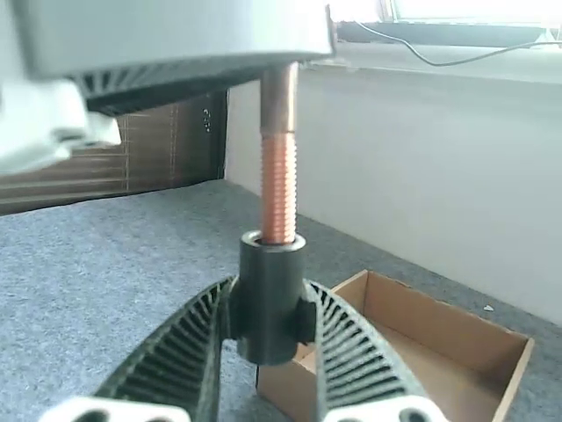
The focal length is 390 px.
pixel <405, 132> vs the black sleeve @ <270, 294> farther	pixel <405, 132>
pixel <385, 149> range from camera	0.529 meters
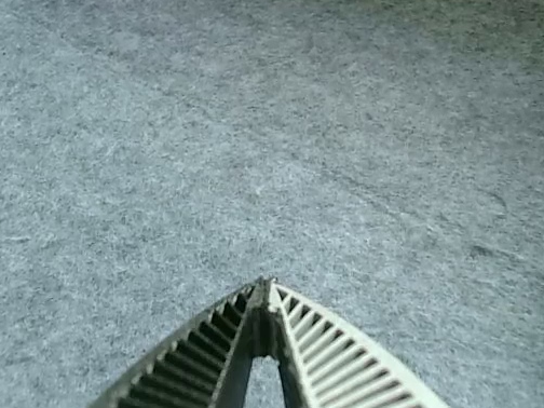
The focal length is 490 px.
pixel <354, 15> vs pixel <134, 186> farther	pixel <354, 15>
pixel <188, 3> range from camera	0.369 meters
